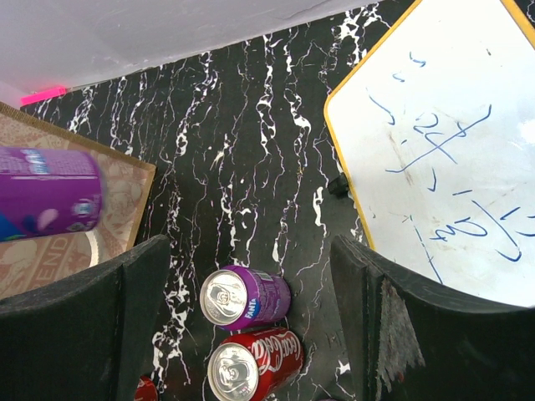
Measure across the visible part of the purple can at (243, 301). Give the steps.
True span ≈ 6.0 cm
Endpoints: (237, 329), (252, 269)
Span in pixels = √((252 - 237)² + (329 - 269)²) = 62 px
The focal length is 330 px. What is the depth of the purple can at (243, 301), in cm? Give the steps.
Distance from the camera = focal length · true span / span in pixels = 330 · 6.0 / 62 = 31.9 cm
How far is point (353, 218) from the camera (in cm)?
40.7
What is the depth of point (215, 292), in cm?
33.2
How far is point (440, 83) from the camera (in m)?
0.296
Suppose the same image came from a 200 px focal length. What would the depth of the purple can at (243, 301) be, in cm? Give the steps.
Distance from the camera = focal length · true span / span in pixels = 200 · 6.0 / 62 = 19.4 cm
